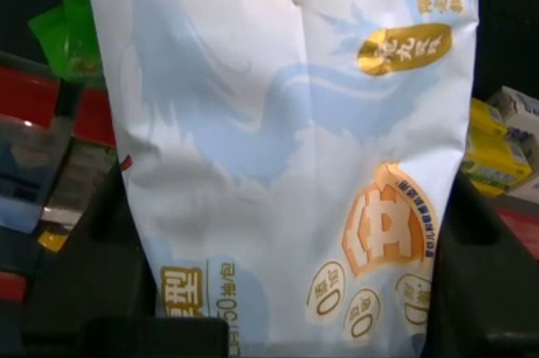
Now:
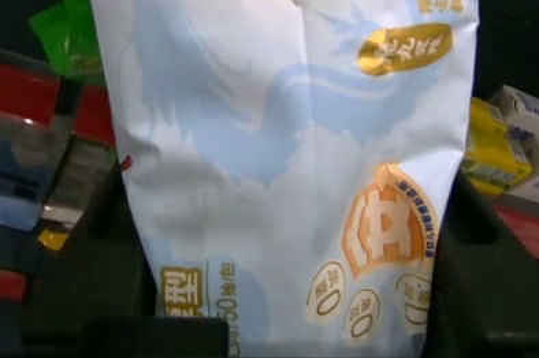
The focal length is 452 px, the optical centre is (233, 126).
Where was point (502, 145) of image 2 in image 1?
[502, 146]
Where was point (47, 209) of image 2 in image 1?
[46, 211]
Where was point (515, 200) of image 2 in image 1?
[514, 201]
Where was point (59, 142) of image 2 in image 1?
[59, 144]
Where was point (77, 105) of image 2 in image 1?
[76, 108]
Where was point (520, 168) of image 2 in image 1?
[520, 169]
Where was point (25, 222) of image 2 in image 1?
[25, 223]
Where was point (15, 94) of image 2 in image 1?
[15, 97]
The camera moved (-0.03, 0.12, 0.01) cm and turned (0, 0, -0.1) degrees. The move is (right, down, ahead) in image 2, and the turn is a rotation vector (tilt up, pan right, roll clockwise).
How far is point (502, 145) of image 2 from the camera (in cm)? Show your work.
In image 1: (502, 146)
Lens distortion: small
Without the rotation = (502, 146) rotated by (0, 0, 0.1) degrees = (502, 146)
Parallax in y = 146 - 145 = 1 px, too small to triangulate
Depth by eye ≈ 40.7 cm
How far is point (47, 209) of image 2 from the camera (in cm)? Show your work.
In image 1: (46, 211)
Lens distortion: small
Without the rotation = (46, 211) rotated by (0, 0, 0.1) degrees = (46, 211)
Parallax in y = 211 - 209 = 2 px, too small to triangulate
Depth by eye ≈ 64.9 cm
